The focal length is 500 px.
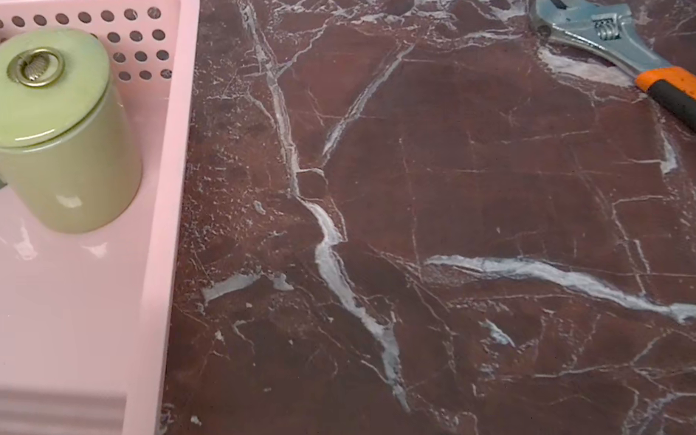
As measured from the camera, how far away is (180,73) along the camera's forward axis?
235mm

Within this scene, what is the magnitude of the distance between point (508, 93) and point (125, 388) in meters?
0.292

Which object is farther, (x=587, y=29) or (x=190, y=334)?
(x=587, y=29)

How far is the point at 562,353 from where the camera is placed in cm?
28.6

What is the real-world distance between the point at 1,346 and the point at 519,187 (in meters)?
0.305

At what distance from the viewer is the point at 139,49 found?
0.959 feet

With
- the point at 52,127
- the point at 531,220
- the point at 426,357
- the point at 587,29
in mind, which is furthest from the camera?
the point at 587,29

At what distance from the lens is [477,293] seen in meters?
0.294

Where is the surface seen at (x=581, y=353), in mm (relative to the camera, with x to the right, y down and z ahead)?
(103, 58, 287)

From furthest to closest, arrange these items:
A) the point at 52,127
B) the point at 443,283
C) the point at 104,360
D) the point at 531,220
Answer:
the point at 531,220, the point at 443,283, the point at 104,360, the point at 52,127

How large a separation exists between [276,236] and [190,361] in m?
0.082

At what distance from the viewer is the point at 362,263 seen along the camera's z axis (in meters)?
0.292

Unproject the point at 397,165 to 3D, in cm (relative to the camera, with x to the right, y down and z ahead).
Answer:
(2.6, -3.1, 32.8)

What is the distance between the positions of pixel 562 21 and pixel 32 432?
0.402 meters

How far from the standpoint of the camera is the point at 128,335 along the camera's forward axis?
0.813 feet

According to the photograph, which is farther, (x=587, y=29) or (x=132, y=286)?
(x=587, y=29)

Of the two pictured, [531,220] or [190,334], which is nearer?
[190,334]

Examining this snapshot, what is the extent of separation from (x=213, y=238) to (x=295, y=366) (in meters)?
0.081

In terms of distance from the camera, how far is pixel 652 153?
13.92 inches

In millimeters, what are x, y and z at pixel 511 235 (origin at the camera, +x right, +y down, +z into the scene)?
(82, 8, 314)

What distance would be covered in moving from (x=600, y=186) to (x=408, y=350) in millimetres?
148

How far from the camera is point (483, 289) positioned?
0.296 meters

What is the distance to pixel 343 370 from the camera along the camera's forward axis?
10.34 inches
